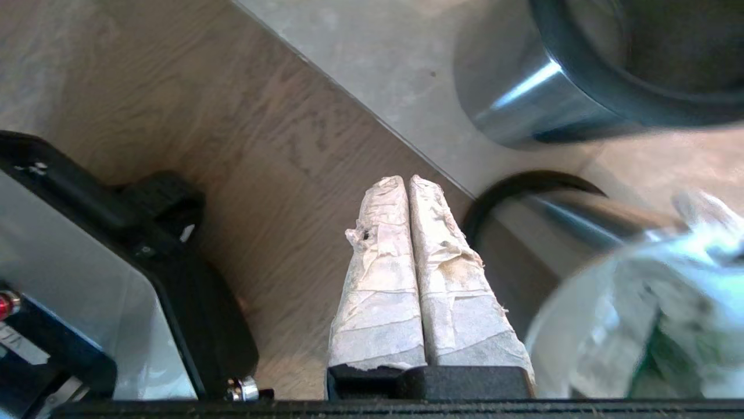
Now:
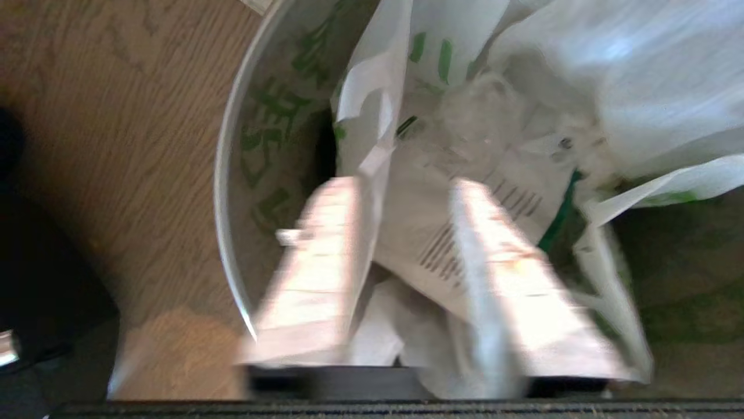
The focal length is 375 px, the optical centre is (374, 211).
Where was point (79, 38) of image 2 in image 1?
[265, 146]
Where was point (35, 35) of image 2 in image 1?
[231, 141]
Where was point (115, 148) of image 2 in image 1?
[274, 227]
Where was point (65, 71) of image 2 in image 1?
[248, 168]
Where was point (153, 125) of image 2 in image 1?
[309, 215]
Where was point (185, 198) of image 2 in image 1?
[322, 271]
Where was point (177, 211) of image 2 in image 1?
[314, 280]
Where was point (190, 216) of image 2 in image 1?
[324, 285]
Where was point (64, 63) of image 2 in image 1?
[248, 162]
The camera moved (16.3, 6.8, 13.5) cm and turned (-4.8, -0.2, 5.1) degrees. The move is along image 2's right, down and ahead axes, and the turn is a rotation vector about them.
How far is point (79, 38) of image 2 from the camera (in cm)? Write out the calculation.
Same point in image 1: (265, 146)
Lens distortion: small
Without the rotation = (265, 146) rotated by (4.8, 0.2, -5.1) degrees = (258, 123)
Disparity in x = 258 - 79 = 179 px
Pixels from centre = 258 - 374 = -116 px
Depth = (focal length * move right - pixels from centre * move ahead) / disparity = (375 * 16.3 - (-116) * 13.5) / 179 = (6112.5 - (-1566)) / 179 = 7678.5 / 179 = 42.9 cm
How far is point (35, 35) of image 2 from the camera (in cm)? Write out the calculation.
Same point in image 1: (231, 141)
Lens distortion: small
Without the rotation = (231, 141) rotated by (4.8, 0.2, -5.1) degrees = (223, 121)
Disparity in x = 223 - 35 = 188 px
Pixels from centre = 223 - 374 = -151 px
Depth = (focal length * move right - pixels from centre * move ahead) / disparity = (375 * 16.3 - (-151) * 13.5) / 188 = (6112.5 - (-2038.5)) / 188 = 8151 / 188 = 43.4 cm
